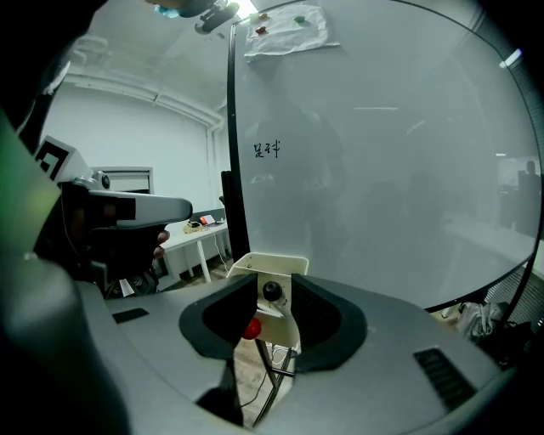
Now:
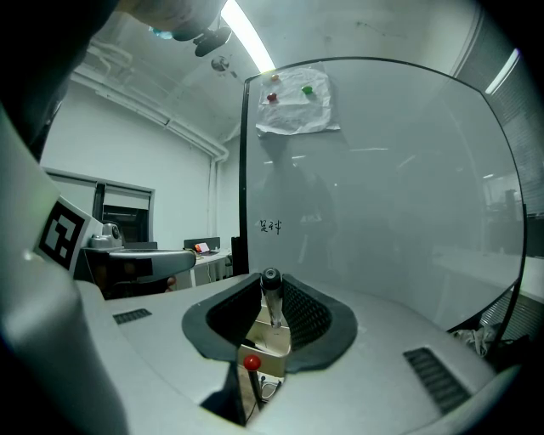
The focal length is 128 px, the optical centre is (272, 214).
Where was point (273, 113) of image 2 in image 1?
[263, 41]
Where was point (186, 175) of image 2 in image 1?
[182, 148]
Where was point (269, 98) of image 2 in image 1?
[257, 31]
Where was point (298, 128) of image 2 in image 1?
[292, 48]
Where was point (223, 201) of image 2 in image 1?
hidden
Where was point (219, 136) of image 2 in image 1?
[212, 104]
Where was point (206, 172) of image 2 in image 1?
[202, 142]
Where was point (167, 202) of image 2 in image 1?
[167, 178]
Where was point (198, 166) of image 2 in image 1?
[194, 137]
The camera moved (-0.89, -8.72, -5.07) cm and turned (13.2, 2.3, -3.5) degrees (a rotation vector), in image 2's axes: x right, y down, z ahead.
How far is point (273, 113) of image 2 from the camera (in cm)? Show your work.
In image 1: (263, 41)
Lens distortion: too large to triangulate
Depth by eye ≈ 29.2 cm
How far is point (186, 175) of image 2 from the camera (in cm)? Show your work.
In image 1: (182, 148)
Lens distortion: too large to triangulate
Depth by eye ≈ 206.4 cm
